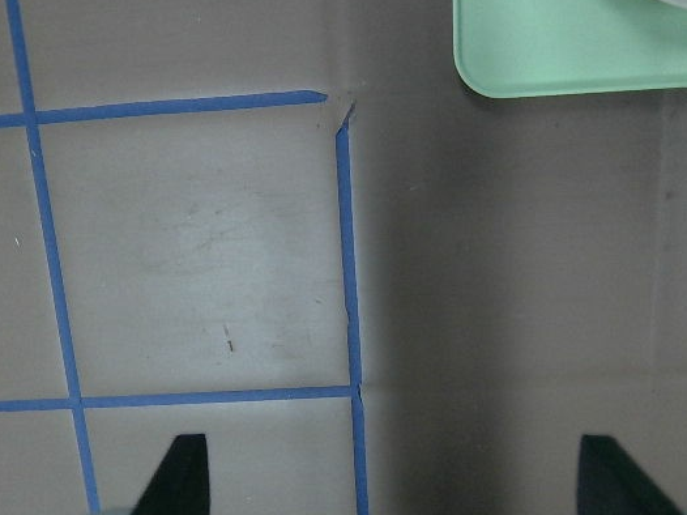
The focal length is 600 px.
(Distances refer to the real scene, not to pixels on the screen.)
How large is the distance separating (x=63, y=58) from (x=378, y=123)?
0.806 ft

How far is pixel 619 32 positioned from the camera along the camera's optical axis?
44.3cm

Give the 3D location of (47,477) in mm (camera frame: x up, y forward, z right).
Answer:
(-194, 529, -261)

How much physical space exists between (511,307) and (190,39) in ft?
1.068

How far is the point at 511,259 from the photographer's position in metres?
0.481

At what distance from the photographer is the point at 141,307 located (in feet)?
1.623

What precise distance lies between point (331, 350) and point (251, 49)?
0.807 feet

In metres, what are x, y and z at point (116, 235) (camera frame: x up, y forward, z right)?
(0.017, 0.483, -0.182)

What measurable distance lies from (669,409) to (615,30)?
0.306 meters

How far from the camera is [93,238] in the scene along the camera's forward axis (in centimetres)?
48.4

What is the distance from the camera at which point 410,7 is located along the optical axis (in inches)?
17.50

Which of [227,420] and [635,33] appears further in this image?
[227,420]

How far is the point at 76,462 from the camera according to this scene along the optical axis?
0.525 m

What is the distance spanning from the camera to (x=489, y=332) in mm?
493

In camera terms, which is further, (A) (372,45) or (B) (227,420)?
(B) (227,420)

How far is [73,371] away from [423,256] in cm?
30.9

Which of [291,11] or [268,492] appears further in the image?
[268,492]

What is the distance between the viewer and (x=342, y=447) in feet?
1.695

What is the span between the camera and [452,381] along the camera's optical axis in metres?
0.503

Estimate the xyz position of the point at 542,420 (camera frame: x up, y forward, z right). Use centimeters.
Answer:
(-13.6, 50.8, 16.6)

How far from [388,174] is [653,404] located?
0.291 m
